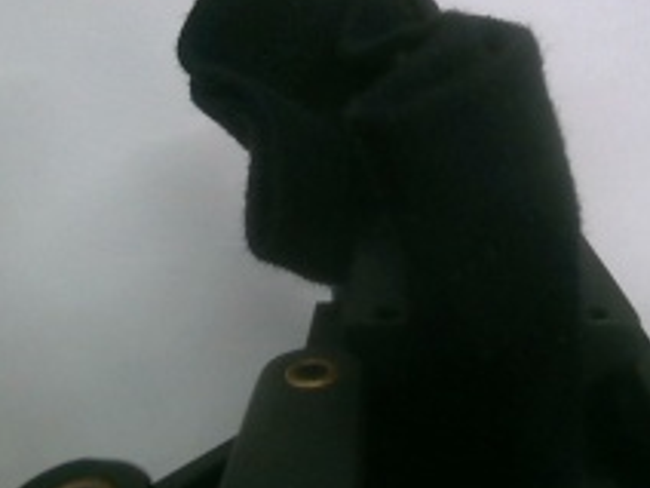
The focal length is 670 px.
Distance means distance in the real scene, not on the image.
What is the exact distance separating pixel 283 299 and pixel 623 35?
0.932ft

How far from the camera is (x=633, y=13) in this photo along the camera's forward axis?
16.24 inches

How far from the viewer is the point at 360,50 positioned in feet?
0.331

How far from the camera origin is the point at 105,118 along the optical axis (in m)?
0.286

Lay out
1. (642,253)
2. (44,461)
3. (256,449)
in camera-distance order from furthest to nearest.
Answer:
(642,253) > (44,461) > (256,449)

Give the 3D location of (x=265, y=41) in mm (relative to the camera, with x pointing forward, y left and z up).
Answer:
(102, 9, 31)

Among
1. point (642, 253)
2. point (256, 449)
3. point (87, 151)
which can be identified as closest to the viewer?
point (256, 449)

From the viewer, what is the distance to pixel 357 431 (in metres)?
0.066

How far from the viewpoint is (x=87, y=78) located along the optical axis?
28.7 cm

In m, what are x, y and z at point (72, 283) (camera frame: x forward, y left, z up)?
(0.267, 0.096, -0.015)

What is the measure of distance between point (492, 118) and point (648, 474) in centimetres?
4.0

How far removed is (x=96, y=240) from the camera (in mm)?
273

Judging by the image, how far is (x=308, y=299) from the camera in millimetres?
297

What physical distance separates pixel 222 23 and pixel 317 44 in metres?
0.015

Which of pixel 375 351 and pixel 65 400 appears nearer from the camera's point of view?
pixel 375 351

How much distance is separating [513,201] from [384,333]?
2.4cm

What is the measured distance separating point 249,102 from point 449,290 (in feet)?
0.145

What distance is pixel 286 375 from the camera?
76mm

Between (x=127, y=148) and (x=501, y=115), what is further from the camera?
(x=127, y=148)

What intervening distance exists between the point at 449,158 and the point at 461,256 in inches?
0.43

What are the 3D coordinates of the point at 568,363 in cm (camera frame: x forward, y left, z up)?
(7.0, -2.7, -1.3)

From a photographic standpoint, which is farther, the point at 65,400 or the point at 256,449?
the point at 65,400

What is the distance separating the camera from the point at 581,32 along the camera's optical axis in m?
0.394
